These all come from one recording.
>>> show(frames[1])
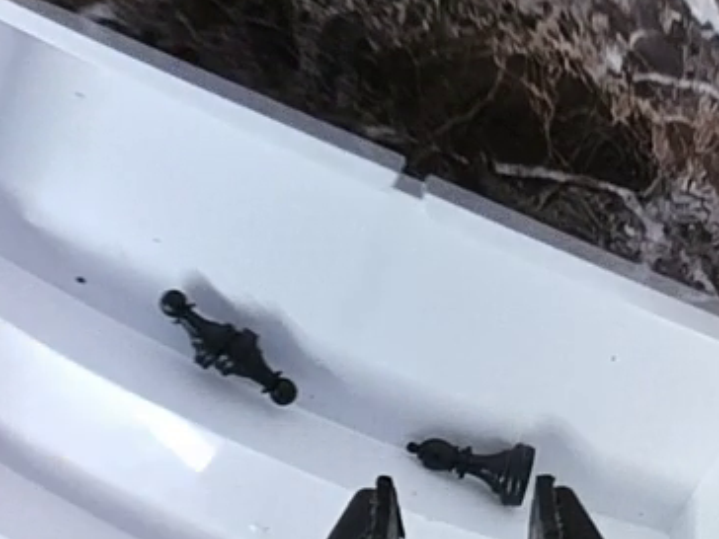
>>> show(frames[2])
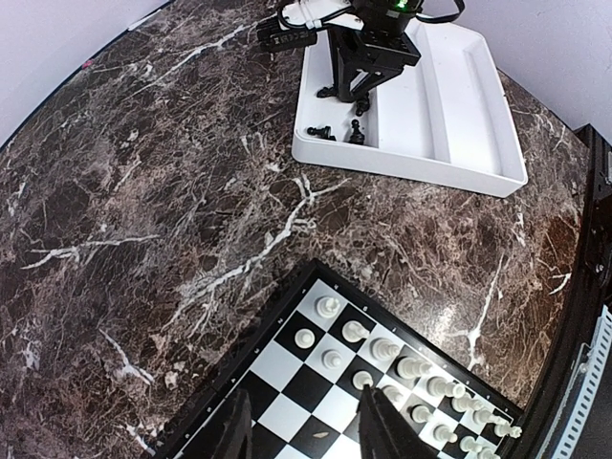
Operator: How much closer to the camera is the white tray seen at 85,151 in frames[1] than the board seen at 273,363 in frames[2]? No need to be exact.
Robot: 7 cm
